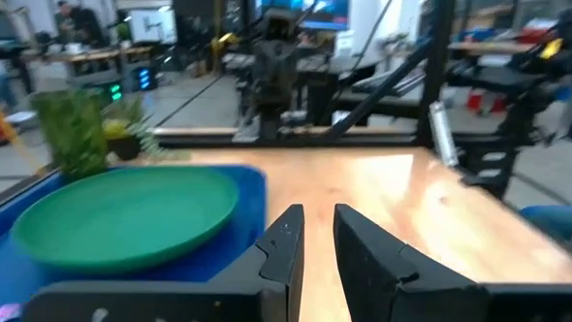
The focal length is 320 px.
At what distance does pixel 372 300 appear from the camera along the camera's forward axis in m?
0.07

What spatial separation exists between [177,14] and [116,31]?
948mm

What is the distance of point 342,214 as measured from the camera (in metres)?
0.10

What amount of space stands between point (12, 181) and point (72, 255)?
282.8 centimetres

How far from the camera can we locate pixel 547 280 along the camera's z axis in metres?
0.32

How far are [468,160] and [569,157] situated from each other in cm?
293.7

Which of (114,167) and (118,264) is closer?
(118,264)

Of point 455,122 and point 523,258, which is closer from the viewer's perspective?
point 523,258

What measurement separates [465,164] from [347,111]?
39.0 centimetres

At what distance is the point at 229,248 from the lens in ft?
1.22

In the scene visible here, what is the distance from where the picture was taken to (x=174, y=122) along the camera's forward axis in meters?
3.72

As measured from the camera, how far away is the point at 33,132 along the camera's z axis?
3.54 metres

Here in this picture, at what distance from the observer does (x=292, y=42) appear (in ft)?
1.81

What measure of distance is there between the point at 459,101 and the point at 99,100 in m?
5.63

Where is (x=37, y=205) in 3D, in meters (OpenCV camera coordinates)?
(-0.304, 0.054, 0.382)

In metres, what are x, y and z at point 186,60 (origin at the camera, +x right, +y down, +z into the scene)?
(-1.657, -1.673, 5.278)

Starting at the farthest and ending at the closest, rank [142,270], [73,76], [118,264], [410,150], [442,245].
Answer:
[73,76], [410,150], [442,245], [142,270], [118,264]

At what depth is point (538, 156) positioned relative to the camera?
2.80 m

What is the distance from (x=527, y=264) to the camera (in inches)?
13.68

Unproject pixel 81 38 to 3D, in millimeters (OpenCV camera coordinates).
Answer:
(-2804, -1685, 4337)

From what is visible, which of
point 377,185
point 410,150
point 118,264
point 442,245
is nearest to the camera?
point 118,264

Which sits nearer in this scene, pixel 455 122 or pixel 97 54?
pixel 455 122

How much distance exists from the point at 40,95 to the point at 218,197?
0.29m
